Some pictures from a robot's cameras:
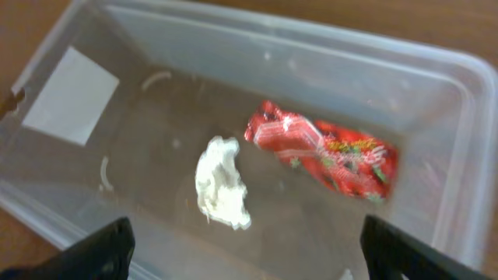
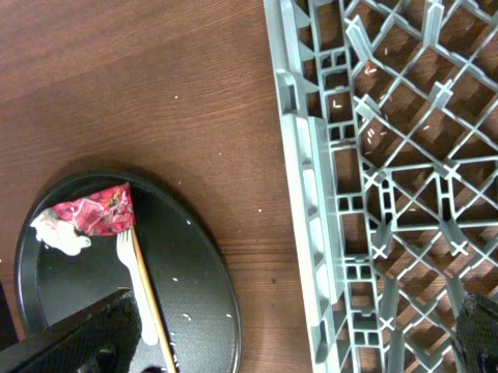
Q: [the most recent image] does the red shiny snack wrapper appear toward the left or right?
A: left
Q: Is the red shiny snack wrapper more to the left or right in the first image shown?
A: right
